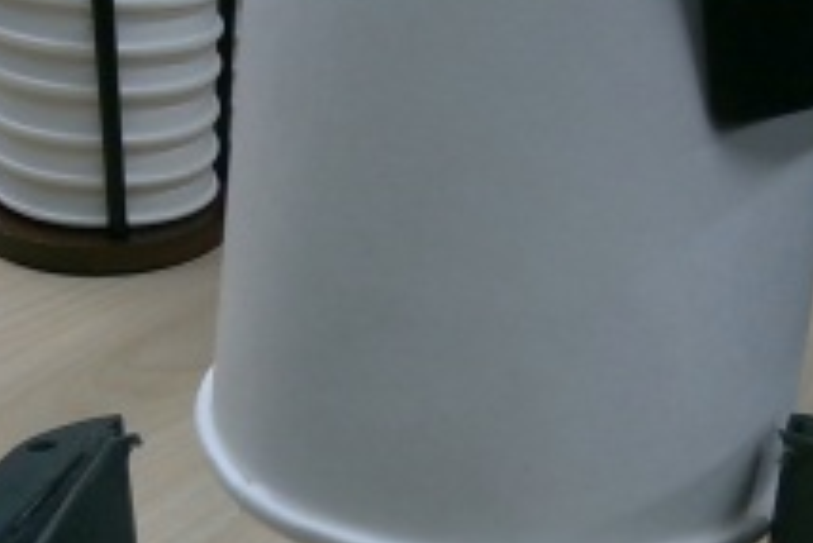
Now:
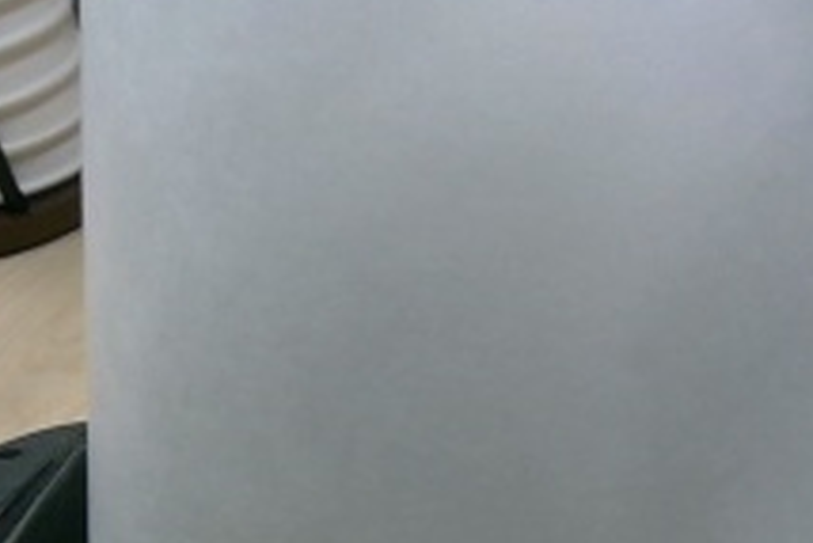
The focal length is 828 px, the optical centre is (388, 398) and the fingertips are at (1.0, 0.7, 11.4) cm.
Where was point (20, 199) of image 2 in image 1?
[125, 228]
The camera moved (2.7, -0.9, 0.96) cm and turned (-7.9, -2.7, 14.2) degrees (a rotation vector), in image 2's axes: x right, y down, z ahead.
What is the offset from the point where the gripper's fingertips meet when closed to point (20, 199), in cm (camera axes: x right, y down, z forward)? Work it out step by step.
In image 1: (125, 228)
Lens distortion: small
With the camera's turn undone = (125, 228) rotated by (7.9, 2.7, -14.2) degrees = (111, 177)
Shift in x = 111 - 20 = 91 px
Pixels from centre = 111 - 388 = -277 px
Depth = (focal length · move right - pixels from centre · move ahead) / shift = (828 · 2.7 - (-277) · 0.96) / 91 = (2235.6 - (-265.92)) / 91 = 2501.52 / 91 = 27.5 cm
Right of the camera = (x - centre x) · depth / focal length = (20 - 388) · 27.5 / 828 = -12.2 cm
Down from the camera = (y - centre y) · depth / focal length = (199 - 398) · 27.5 / 828 = -6.6 cm
Offset = (right, down, depth) - fingertips = (-12.2, -6.6, 27.5) - (1.0, 0.7, 11.4) = (-13.2, -7.3, 16.1) cm
Between the fingers? no
